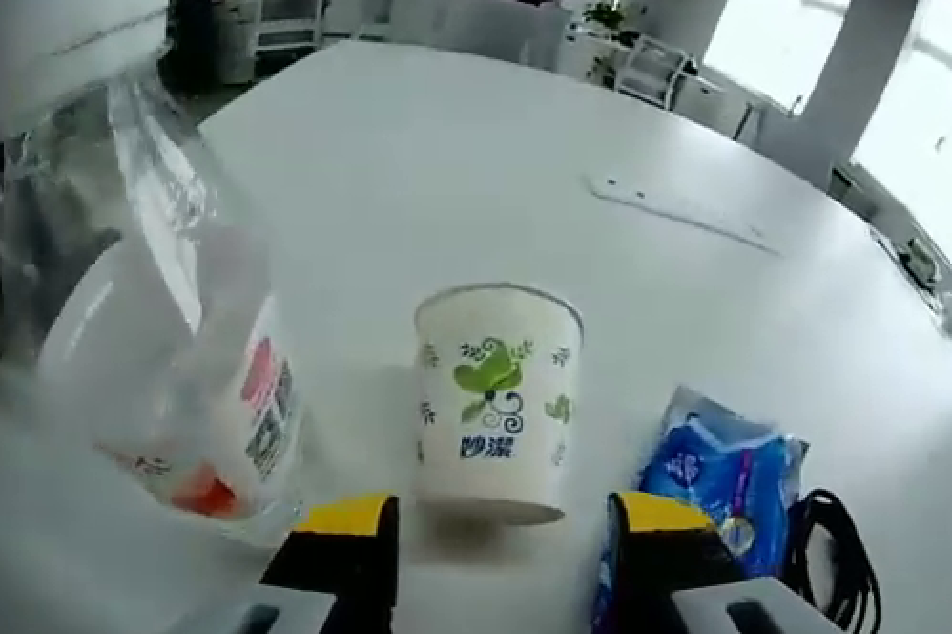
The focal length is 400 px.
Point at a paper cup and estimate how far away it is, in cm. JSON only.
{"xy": [495, 401], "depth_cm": 12.6}
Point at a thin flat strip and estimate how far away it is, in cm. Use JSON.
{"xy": [683, 214], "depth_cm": 40.2}
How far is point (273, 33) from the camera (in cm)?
175.3
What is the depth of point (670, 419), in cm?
18.0
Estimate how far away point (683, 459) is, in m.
0.163
